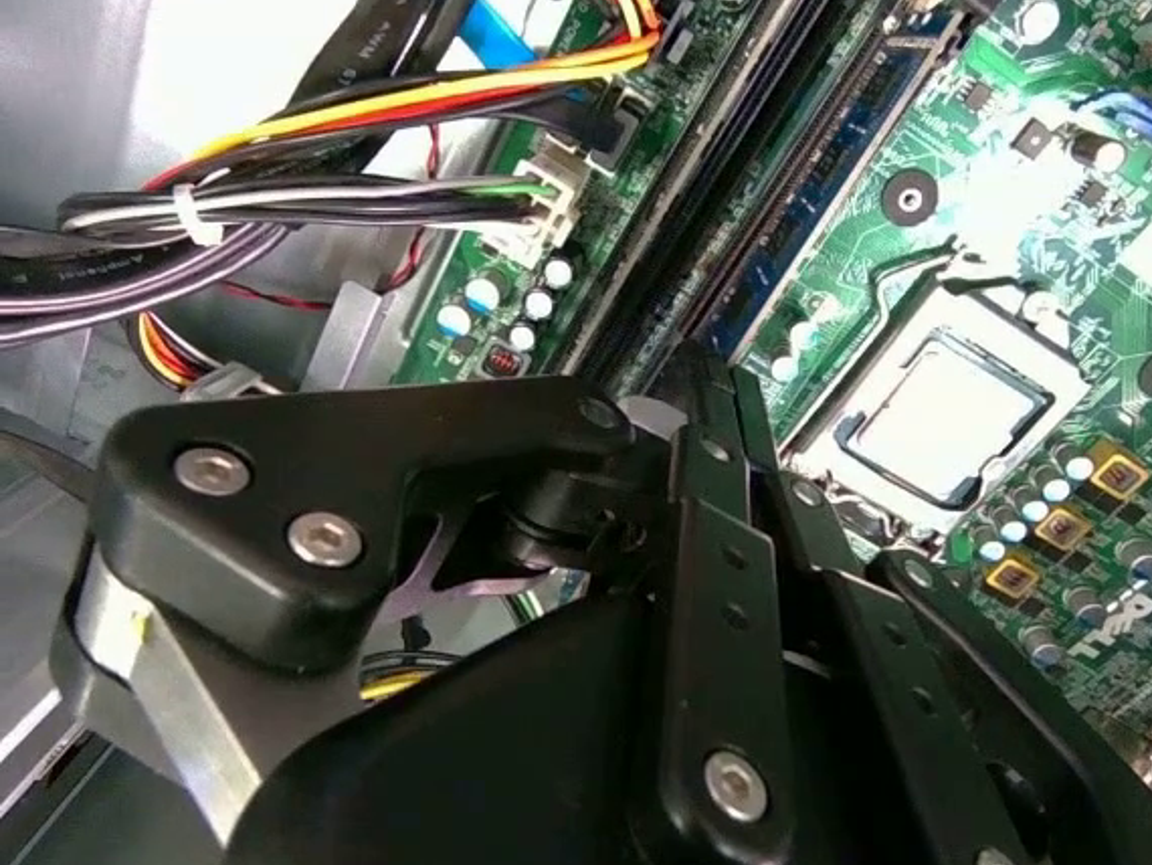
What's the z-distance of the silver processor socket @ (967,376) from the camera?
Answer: ~184 millimeters
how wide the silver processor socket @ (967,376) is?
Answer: ~63 millimeters
